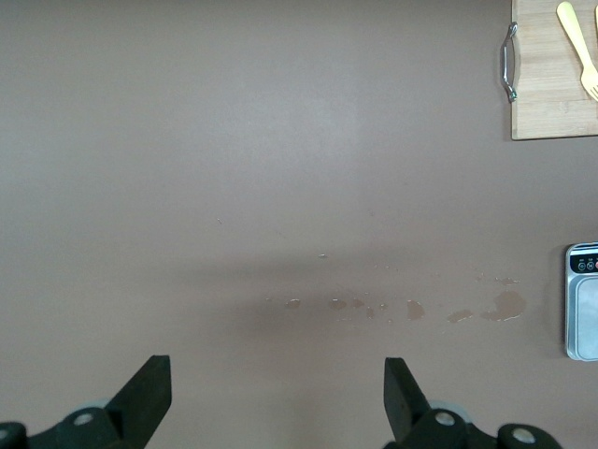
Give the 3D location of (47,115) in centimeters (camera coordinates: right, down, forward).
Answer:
(-40.3, -17.9, 56.8)

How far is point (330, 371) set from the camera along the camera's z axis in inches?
24.97

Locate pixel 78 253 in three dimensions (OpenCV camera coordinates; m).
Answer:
(-0.371, 0.041, 0.598)

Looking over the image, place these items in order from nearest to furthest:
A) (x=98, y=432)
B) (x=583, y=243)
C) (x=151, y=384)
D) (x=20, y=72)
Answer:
(x=98, y=432), (x=151, y=384), (x=20, y=72), (x=583, y=243)

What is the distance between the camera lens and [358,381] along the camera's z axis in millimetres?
637

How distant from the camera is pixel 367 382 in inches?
25.12

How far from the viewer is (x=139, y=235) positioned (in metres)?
0.60

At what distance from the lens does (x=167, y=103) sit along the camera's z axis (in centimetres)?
56.9

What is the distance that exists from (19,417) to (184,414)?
0.948 feet

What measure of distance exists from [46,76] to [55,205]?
0.20m

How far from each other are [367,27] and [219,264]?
17.52 inches

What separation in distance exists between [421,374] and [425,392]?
1.38 inches

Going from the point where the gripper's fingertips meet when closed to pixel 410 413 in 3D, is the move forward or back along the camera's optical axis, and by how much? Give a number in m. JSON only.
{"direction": "back", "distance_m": 0.050}

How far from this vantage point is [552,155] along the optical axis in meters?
0.59

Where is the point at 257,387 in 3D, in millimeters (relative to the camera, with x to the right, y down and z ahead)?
(-78, 280, 636)

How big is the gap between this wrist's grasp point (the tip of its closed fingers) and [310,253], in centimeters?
44.2

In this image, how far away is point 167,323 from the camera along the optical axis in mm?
617

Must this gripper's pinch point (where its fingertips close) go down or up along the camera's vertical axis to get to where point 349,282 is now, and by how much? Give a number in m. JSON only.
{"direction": "down", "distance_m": 0.030}

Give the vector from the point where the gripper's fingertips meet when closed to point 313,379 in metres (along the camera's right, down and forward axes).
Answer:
(0.031, 0.203, 0.471)

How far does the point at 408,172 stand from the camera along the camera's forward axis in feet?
1.94

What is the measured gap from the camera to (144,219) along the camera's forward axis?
0.59 metres

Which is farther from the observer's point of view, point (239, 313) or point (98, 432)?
point (239, 313)

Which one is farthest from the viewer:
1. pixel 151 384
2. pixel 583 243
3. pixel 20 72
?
pixel 583 243

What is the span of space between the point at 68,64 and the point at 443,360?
30.99 inches

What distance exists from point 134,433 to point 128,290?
0.54m

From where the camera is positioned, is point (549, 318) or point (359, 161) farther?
point (549, 318)

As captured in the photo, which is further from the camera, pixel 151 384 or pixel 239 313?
pixel 239 313
